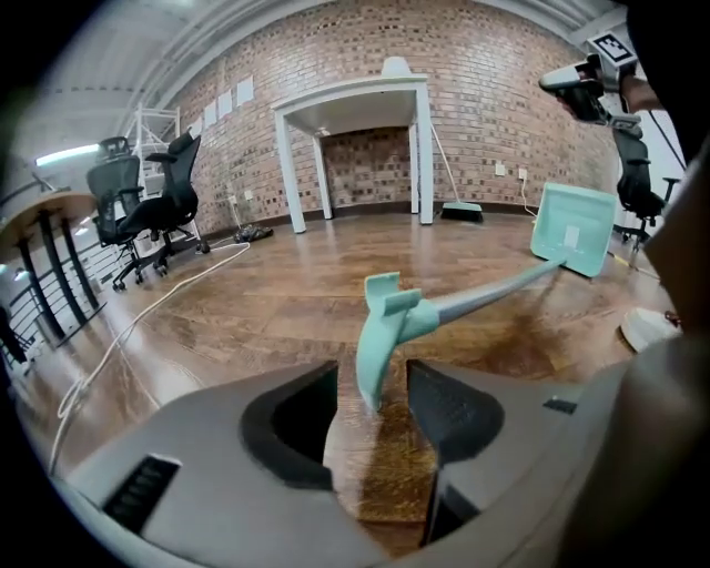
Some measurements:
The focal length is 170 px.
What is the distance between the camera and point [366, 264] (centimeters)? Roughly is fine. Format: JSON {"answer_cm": 41}
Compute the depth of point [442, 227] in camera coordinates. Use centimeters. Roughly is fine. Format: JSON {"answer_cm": 72}
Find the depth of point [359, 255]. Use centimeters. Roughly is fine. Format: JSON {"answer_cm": 48}
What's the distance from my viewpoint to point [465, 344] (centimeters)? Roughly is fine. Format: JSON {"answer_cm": 18}
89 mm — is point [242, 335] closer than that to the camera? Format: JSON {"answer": false}
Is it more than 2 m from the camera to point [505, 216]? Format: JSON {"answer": false}
